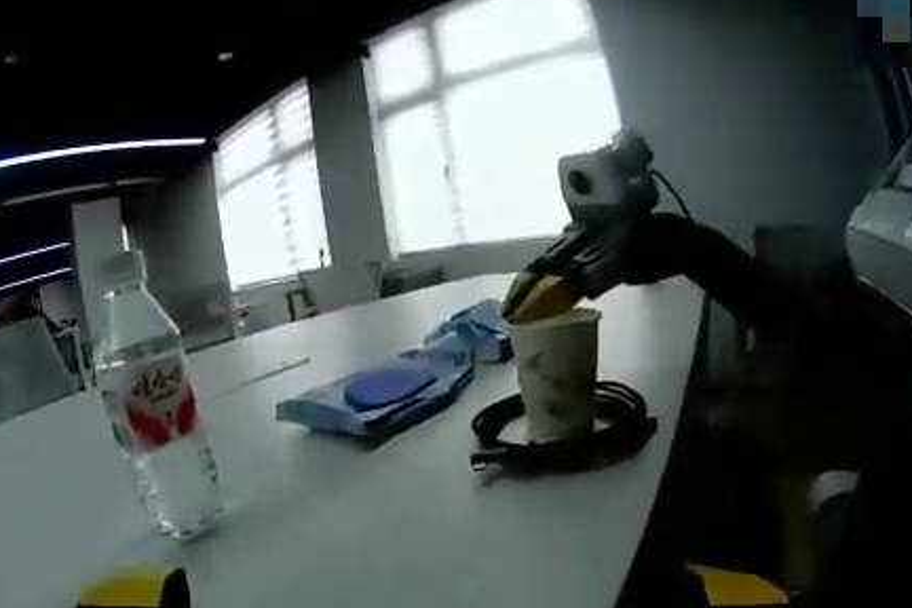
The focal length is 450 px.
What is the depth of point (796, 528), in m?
1.091
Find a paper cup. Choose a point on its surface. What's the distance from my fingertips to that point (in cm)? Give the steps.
Where the fingertips would meet: pixel (438, 541), depth ~ 12.4 cm
Paper cup: pixel (558, 347), depth ~ 28.9 cm
Forward = object depth - fingertip depth = 28.9 - 12.4 = 16.5 cm
Right of the fingertips ~ 7.6 cm
Down from the fingertips ~ -6.4 cm
Straight-line distance = sqrt(forward**2 + right**2 + down**2) = sqrt(16.5**2 + 7.6**2 + (-6.4)**2) = 19.3 cm
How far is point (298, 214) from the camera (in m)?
3.703
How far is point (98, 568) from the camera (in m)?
0.197
